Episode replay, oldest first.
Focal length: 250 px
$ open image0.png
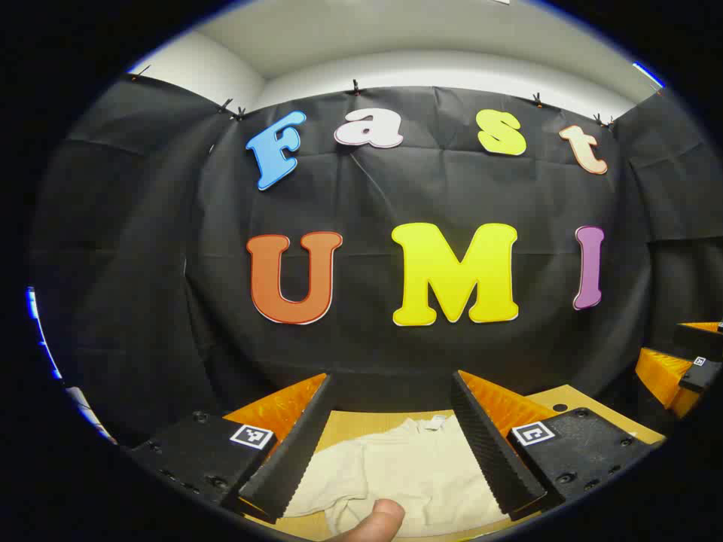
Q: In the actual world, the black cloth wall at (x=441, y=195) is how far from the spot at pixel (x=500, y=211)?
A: 0.176 m.
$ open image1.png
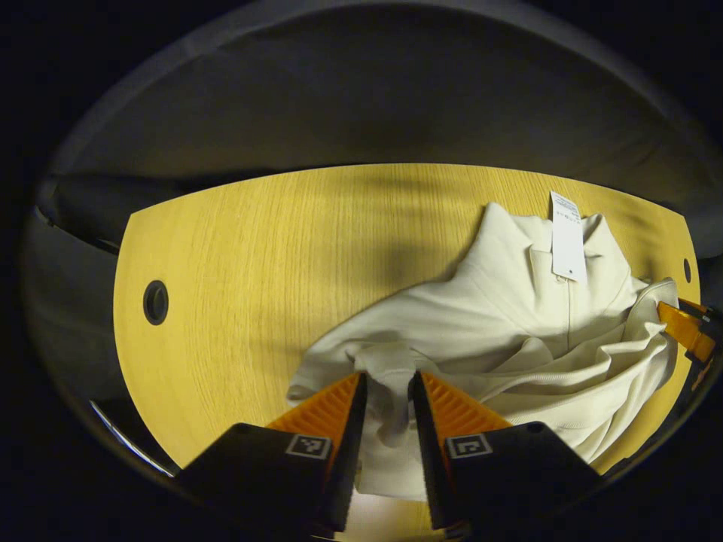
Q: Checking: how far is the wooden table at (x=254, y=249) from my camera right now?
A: 0.196 m.
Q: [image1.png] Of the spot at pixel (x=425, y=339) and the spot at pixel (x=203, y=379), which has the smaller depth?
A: The spot at pixel (x=425, y=339).
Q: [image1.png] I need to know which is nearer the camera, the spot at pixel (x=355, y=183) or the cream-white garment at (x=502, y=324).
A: The cream-white garment at (x=502, y=324).
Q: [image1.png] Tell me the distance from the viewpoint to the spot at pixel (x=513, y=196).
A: 0.175 m.
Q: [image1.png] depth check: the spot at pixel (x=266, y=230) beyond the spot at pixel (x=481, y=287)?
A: Yes.
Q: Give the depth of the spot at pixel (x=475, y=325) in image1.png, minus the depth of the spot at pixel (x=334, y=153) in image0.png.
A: -0.525 m.
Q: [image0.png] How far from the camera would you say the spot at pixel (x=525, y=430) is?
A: 0.052 m.
